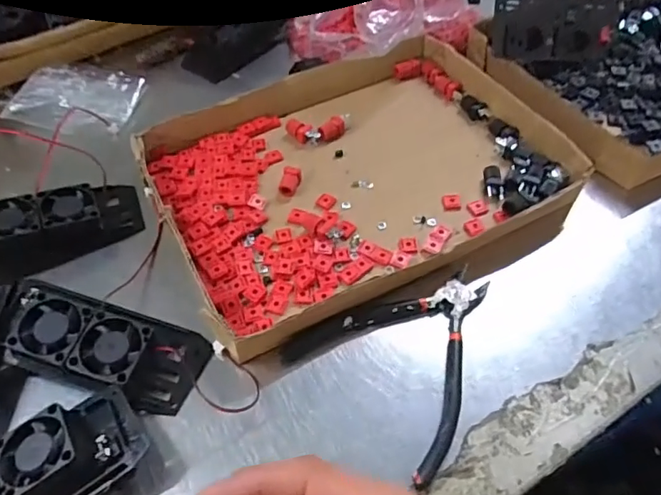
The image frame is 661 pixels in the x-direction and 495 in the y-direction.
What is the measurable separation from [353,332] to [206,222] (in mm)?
147

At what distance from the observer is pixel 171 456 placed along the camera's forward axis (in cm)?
32.8

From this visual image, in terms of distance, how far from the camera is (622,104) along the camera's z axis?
0.504m

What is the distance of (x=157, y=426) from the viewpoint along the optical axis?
33.7 centimetres

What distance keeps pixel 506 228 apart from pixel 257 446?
23.1 centimetres

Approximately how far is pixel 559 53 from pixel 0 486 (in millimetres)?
560

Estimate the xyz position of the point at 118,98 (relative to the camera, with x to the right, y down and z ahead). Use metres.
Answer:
(-0.204, -0.144, 0.527)

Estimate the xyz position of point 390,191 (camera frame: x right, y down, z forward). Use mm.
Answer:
(49, -47, 454)

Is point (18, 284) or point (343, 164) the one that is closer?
point (18, 284)

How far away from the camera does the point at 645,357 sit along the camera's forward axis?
0.361 meters

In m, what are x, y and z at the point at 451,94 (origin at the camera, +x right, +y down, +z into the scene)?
(0.115, -0.145, 0.519)

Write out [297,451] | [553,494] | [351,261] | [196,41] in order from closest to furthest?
[297,451] < [351,261] < [196,41] < [553,494]

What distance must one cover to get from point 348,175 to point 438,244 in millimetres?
104

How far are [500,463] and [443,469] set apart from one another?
34 mm

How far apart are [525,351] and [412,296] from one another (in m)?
0.084

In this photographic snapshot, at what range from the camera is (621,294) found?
38.6 centimetres

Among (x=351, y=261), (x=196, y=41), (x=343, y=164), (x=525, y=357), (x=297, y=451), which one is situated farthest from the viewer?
(x=196, y=41)

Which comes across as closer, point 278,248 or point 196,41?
point 278,248

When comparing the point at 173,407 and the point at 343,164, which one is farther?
the point at 343,164

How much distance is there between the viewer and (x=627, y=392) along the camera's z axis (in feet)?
1.140

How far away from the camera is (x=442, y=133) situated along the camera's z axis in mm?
498

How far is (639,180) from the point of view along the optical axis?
441 millimetres

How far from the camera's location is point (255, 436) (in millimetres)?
331
